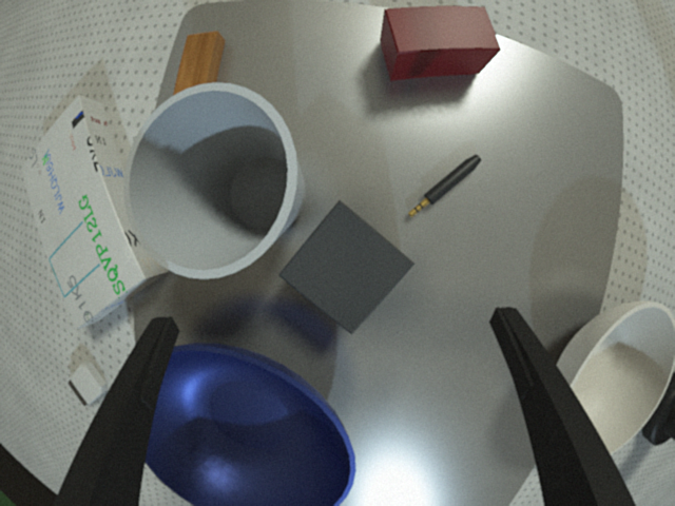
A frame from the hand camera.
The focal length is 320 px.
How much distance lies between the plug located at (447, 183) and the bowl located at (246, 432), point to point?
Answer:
21.0 cm
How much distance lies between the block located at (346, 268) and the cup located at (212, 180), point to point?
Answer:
8.3 cm
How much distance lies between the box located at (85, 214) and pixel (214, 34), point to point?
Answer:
13.9 cm
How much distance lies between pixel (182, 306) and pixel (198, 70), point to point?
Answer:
14.9 cm
